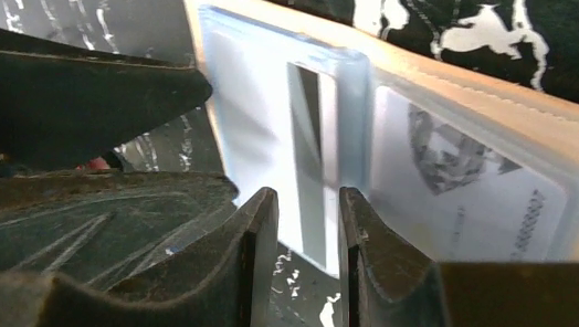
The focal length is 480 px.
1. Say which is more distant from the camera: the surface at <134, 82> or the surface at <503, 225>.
The surface at <134, 82>
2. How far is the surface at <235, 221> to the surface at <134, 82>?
Approximately 8.2 centimetres
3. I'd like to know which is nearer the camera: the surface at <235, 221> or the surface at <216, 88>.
The surface at <235, 221>
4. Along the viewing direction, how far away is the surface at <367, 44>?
Approximately 12.8 centimetres
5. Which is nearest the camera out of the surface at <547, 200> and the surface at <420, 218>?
The surface at <547, 200>
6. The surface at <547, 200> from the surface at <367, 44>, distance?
Approximately 6.0 centimetres
